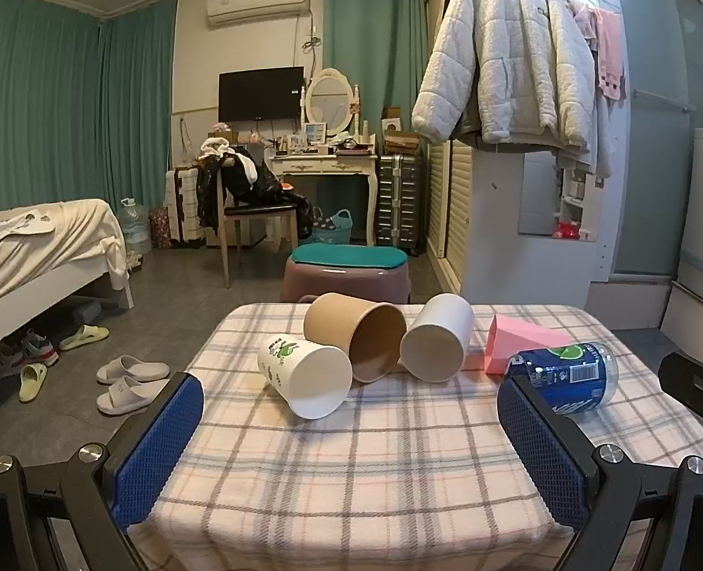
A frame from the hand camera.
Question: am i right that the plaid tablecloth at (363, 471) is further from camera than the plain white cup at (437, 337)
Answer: no

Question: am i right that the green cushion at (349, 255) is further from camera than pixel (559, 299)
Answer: no

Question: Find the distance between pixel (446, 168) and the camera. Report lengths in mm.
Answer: 1994

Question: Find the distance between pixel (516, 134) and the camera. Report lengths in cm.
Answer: 102.9

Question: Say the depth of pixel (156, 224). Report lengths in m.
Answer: 2.686

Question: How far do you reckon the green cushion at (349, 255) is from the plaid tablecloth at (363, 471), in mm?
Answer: 740

